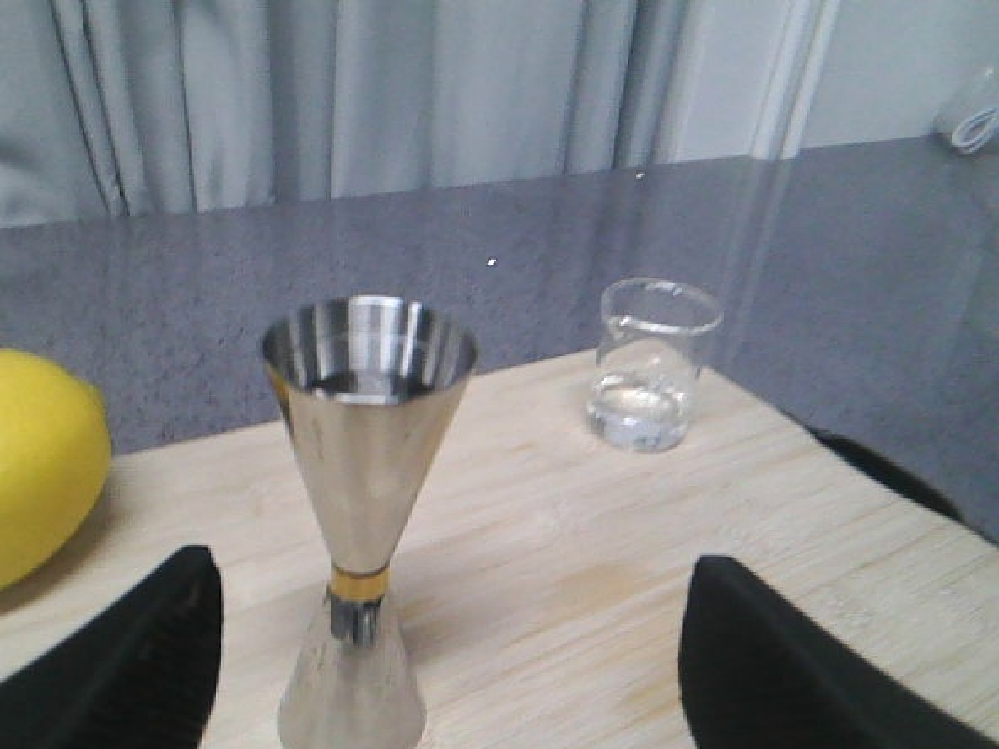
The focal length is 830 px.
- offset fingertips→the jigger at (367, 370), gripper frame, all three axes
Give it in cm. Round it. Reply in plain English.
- For the tool tip to get to the jigger at (367, 370), move it 2 cm left, 0 cm up and 8 cm forward.
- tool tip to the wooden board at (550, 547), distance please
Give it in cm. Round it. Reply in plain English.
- The gap between the jaw tips and the wooden board at (550, 547) is about 19 cm.
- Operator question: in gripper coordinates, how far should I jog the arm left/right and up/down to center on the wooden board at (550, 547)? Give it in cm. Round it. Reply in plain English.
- In gripper coordinates, pointing the fingers straight at the wooden board at (550, 547) calls for a shift of 4 cm right and 10 cm down.
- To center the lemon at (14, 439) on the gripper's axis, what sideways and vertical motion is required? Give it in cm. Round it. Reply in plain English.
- The alignment correction needed for the lemon at (14, 439) in the gripper frame is 12 cm left and 3 cm down.
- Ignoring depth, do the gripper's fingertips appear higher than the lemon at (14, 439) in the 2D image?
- No.
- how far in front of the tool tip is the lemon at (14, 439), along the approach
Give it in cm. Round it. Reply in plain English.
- Along the tool axis, the lemon at (14, 439) sits beyond the tool tip by 12 cm.
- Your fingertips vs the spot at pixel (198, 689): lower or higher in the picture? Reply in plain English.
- In the picture, the fingertips appear higher than the spot at pixel (198, 689).
